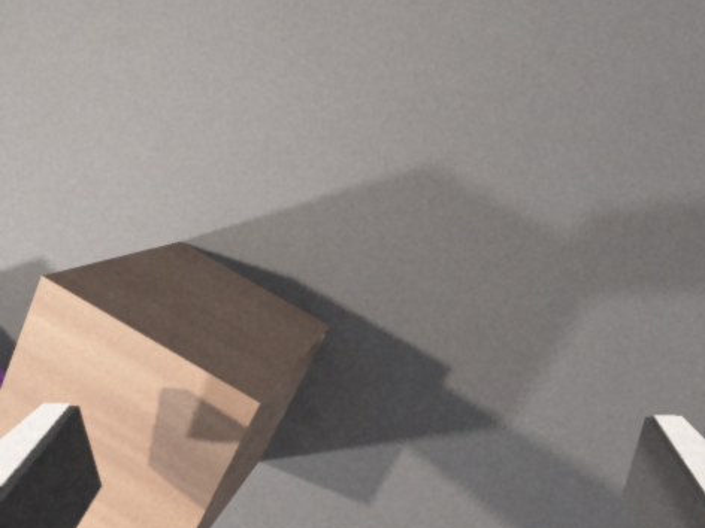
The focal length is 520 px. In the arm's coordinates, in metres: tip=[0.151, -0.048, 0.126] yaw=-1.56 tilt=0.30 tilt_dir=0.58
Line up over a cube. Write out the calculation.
Cube: at (162, 384)
Spot straight below the gripper: (403, 347)
Gap right in the picture ~ -0.036 m
Gap up in the picture ~ 0.006 m (measured parallel to the ground, though from here the point appears below the landing spot)
Picture right, in the arm's axes = (cos(yaw), sin(yaw)) = (cos(-1.56), sin(-1.56)) = (0.011, -1.000)
Picture up, in the arm's axes = (-sin(yaw), cos(yaw)) = (1.000, 0.011)
Move = gap right * picture right + gap up * picture up = -0.036 * (0.011, -1.000) + 0.006 * (1.000, 0.011) = (0.006, 0.036) m
New position = tip + move = (0.151, -0.048) + (0.006, 0.036) = (0.157, -0.012) m
Distance to move = sqrt(0.006**2 + 0.036**2) = 0.036 m
Already lined up (within 0.02 m)? 0.036 >= 0.02, so no
